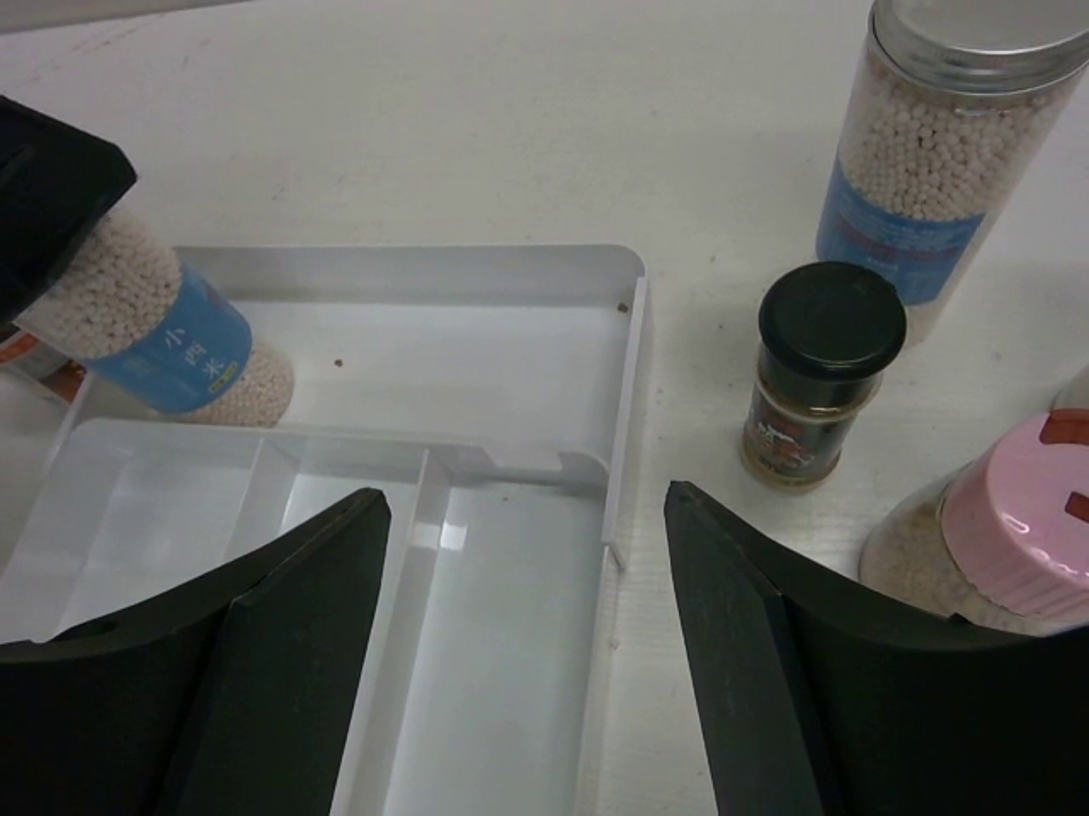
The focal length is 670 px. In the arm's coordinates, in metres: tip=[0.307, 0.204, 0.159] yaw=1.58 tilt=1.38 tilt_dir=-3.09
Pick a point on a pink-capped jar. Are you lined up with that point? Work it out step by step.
Pink-capped jar: at (984, 548)
Where the gripper would land if it went straight down: (599, 607)
Error right in the picture ≈ 0.108 m
Error up in the picture ≈ -0.005 m, ignoring height (the point only appears above the landing spot because of the viewpoint)
Picture right, in the arm's axes = (cos(yaw), sin(yaw)) = (cos(1.58), sin(1.58)) = (-0.009, 1.000)
Picture up, in the arm's axes = (-sin(yaw), cos(yaw)) = (-1.000, -0.009)
Move = error right × picture right + error up × picture up = 0.108 × (-0.009, 1.000) + (-0.005) × (-1.000, -0.009) = (0.004, 0.108) m
New position = tip + move = (0.307, 0.204) + (0.004, 0.108) = (0.311, 0.312) m
Length of the move = √(0.004² + 0.108²) = 0.108 m
Lined up (within 0.02 m)? 0.108 ≥ 0.02, so no
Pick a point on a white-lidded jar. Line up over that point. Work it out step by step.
White-lidded jar: at (965, 84)
Where the gripper would land if it went straight down: (599, 607)
Error right in the picture ≈ 0.121 m
Error up in the picture ≈ 0.108 m
Picture right, in the arm's axes = (cos(yaw), sin(yaw)) = (cos(1.58), sin(1.58)) = (-0.009, 1.000)
Picture up, in the arm's axes = (-sin(yaw), cos(yaw)) = (-1.000, -0.009)
Move = error right × picture right + error up × picture up = 0.121 × (-0.009, 1.000) + 0.108 × (-1.000, -0.009) = (-0.109, 0.120) m
New position = tip + move = (0.307, 0.204) + (-0.109, 0.120) = (0.198, 0.324) m
Length of the move = √((-0.109)² + 0.120²) = 0.162 m
Lined up to begin with (within 0.02 m)? 0.162 ≥ 0.02, so no
